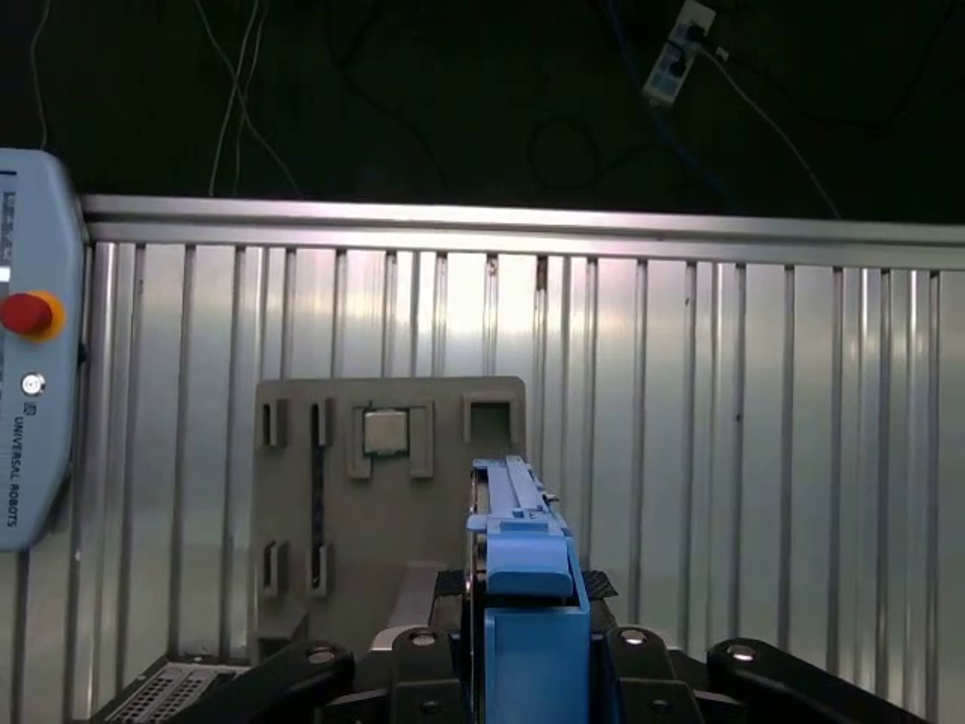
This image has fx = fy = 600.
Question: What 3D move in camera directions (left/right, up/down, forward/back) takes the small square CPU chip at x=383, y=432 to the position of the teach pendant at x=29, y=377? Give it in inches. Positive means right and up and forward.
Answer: [-10.1, 1.6, -0.8]

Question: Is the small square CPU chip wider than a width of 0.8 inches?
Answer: Yep

